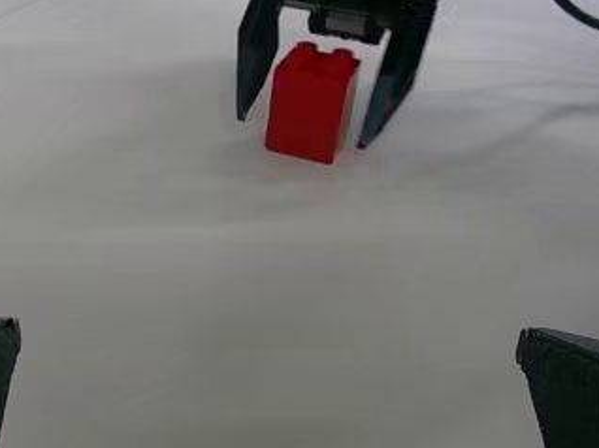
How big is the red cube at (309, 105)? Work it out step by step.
Real span: about 4.8 cm
Endpoints: (300, 159), (320, 50)
Apparent span = sqrt((320 - 300)^2 + (159 - 50)^2) = 111 px
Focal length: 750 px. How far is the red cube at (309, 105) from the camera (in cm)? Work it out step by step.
Distance = focal length * real span / apparent span = 750 * 4.8 / 111 = 32.4 cm
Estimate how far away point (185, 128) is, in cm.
33.7
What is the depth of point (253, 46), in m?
0.325
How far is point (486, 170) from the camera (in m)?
0.324
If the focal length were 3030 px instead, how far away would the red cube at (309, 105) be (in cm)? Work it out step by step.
Distance = focal length * real span / apparent span = 3030 * 4.8 / 111 = 131.0 cm
